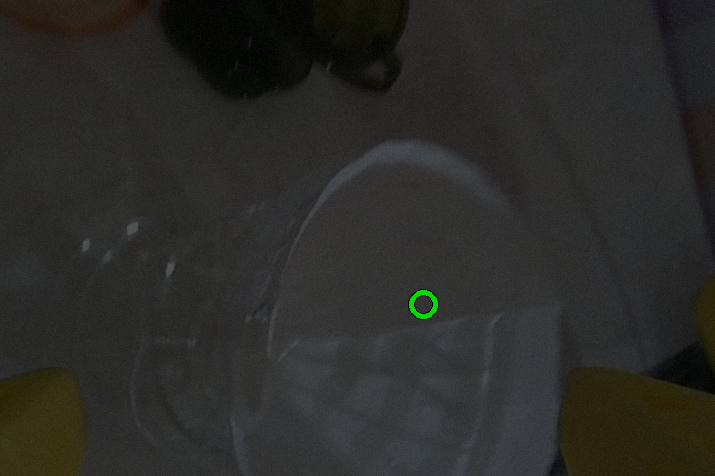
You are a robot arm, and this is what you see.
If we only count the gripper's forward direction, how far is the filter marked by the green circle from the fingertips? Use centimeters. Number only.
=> 8.9
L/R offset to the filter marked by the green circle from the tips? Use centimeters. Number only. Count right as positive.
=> +3.2
